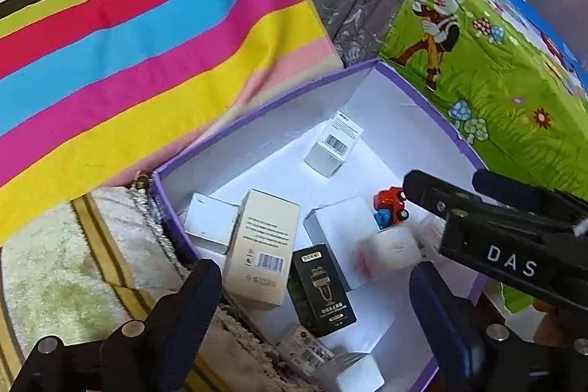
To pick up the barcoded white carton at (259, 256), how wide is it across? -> The barcoded white carton at (259, 256) measures 0.053m across.
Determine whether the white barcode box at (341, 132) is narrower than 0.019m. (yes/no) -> No.
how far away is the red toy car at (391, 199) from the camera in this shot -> Seen from the camera, the red toy car at (391, 199) lies at a depth of 0.382m.
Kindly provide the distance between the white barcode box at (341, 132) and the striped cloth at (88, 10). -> The Euclidean distance from the white barcode box at (341, 132) to the striped cloth at (88, 10) measures 0.322m.
